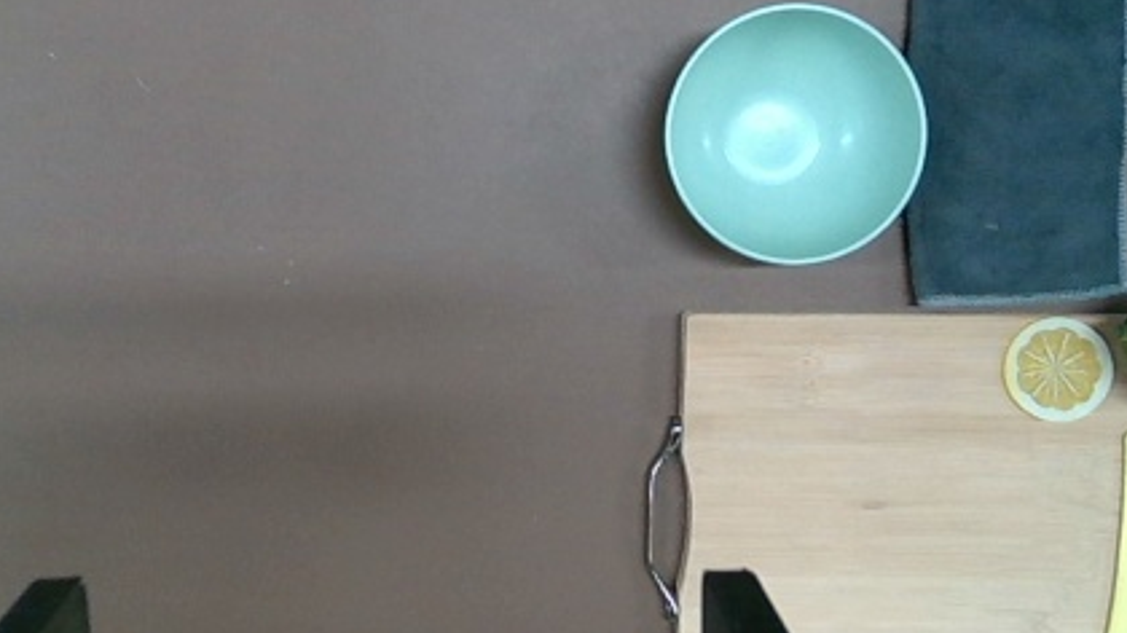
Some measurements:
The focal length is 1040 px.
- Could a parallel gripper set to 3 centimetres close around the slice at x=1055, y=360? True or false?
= false
